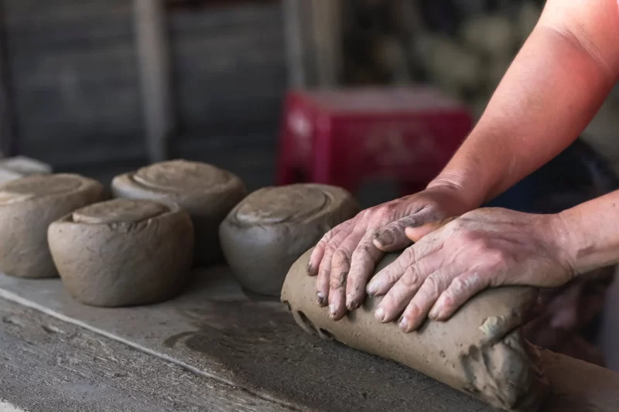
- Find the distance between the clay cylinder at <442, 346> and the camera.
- In this image, the depth of the clay cylinder at <442, 346> is roughly 1.04 m.
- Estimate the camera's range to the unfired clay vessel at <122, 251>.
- Seen from the camera, the unfired clay vessel at <122, 251> lies at a depth of 1.22 m.
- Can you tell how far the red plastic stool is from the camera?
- The depth of the red plastic stool is 2.23 m.
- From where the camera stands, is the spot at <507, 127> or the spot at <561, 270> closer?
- Between the spot at <561, 270> and the spot at <507, 127>, the nearer to the camera turns out to be the spot at <561, 270>.
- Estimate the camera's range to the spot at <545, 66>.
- As far as I can tell, the spot at <545, 66> is 1.24 m from the camera.
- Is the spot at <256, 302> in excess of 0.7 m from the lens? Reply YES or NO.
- YES.
